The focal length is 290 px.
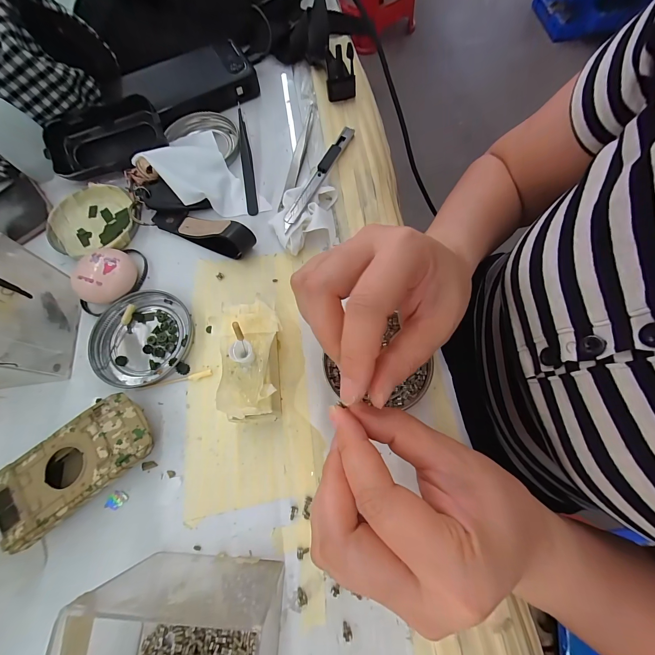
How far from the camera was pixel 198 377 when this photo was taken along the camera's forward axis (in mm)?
229

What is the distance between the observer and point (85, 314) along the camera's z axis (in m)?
0.247

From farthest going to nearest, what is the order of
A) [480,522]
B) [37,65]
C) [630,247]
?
[37,65]
[630,247]
[480,522]

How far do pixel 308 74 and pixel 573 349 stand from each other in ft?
1.283

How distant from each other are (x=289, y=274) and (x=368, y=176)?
0.125m

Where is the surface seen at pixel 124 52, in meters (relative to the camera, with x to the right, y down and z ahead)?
(-0.265, -0.360, 0.385)

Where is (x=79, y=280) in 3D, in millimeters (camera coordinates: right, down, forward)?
(-200, -38, 238)

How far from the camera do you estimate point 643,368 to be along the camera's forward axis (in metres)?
0.154

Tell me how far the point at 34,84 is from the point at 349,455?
0.415 meters

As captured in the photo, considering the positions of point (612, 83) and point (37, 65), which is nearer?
point (612, 83)

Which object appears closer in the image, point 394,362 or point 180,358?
point 394,362

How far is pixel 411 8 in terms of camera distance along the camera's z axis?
157.5 centimetres

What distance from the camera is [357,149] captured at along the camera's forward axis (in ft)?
0.955

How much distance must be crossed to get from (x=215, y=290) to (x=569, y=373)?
0.264m

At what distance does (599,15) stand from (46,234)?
2.443 metres

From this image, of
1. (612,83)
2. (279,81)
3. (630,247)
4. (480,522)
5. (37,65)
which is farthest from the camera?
(279,81)

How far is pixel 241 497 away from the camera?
0.659 ft

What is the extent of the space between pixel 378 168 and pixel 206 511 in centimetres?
32.1

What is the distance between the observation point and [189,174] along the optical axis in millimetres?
272

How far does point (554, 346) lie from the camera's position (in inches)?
7.51

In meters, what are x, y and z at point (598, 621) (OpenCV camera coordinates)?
(0.161, 0.174, 0.175)

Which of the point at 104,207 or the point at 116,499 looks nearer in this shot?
the point at 116,499

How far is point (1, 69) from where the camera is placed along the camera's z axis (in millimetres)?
251
